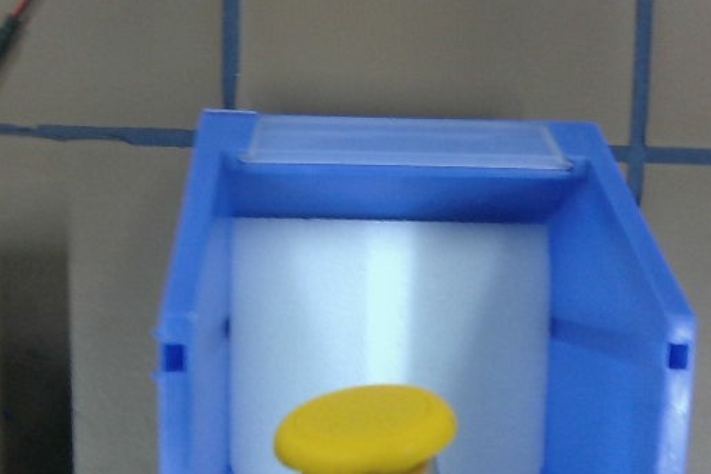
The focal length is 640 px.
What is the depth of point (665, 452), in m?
0.251
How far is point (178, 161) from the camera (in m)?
0.362
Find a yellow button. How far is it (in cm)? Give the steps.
Location: (372, 434)
Endpoints: (276, 435), (453, 435)
Size in pixels = 453 - 276 = 177 px
Physical size ≈ 4.1 cm
Depth = focal length × physical size / size in pixels = 640 × 4.1 / 177 = 14.8 cm
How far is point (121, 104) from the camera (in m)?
0.358
